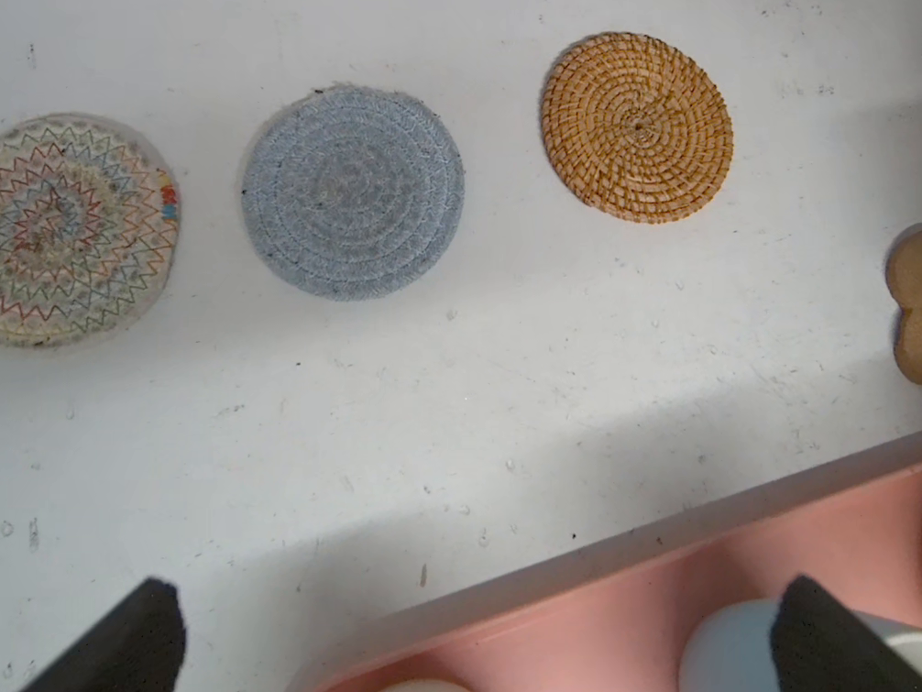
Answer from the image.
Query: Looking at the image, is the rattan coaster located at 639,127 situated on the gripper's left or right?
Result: right
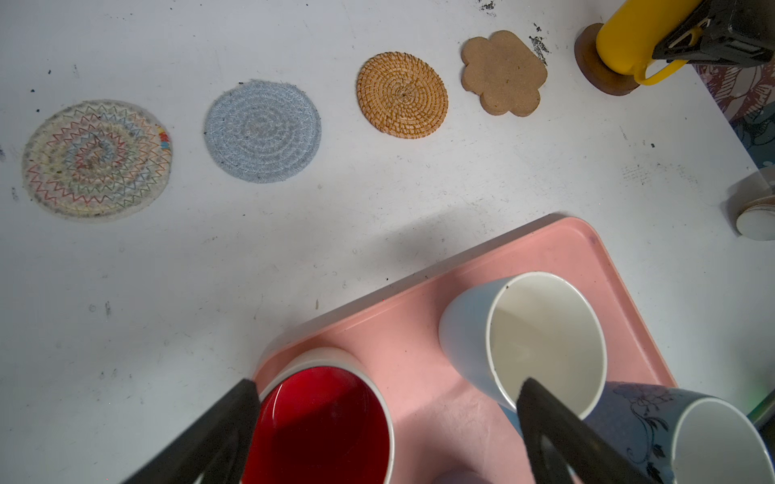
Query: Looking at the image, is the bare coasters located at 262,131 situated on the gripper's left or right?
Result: left
